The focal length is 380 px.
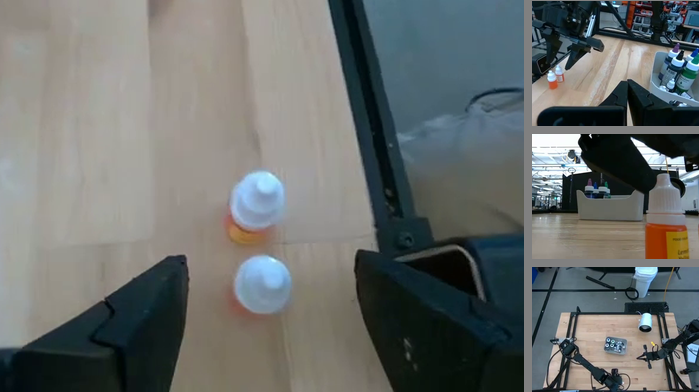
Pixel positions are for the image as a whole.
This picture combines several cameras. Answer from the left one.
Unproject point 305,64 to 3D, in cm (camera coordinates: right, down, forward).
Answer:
(2.1, -6.4, 18.9)

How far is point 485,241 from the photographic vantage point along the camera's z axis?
0.378 ft

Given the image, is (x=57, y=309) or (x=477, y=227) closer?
(x=57, y=309)

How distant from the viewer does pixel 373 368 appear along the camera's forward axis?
15.0 cm

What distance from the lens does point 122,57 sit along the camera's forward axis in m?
0.174

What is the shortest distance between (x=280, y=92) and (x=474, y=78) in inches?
48.51

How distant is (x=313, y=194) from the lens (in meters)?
0.168

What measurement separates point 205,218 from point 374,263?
79 mm

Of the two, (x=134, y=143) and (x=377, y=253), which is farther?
(x=134, y=143)

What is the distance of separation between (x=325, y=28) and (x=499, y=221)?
1.141 ft

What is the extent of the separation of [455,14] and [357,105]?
4.440ft

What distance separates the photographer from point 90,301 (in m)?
0.139

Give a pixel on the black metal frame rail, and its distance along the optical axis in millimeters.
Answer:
[367,110], 186 millimeters

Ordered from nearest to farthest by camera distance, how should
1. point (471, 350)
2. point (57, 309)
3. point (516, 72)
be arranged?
point (471, 350)
point (57, 309)
point (516, 72)

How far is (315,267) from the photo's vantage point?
6.22 inches

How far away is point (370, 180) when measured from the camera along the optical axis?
17.4 cm

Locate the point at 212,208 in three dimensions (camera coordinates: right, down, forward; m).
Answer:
(-0.021, 0.005, 0.158)

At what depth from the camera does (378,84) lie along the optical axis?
0.191 meters
